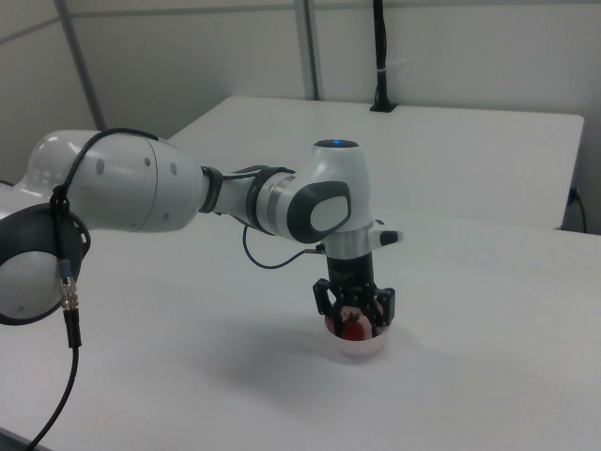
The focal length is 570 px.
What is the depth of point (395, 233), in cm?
89.9
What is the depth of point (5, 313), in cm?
51.2
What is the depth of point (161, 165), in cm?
62.5
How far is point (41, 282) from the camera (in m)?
0.514
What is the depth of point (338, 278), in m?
0.908
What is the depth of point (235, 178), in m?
0.844
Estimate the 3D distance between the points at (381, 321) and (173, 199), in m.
0.447
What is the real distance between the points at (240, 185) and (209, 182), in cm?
6.1
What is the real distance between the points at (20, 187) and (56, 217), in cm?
7.4
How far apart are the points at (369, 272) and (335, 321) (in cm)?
12.4
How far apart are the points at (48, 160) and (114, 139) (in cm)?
7.1
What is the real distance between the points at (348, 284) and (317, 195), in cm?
18.7
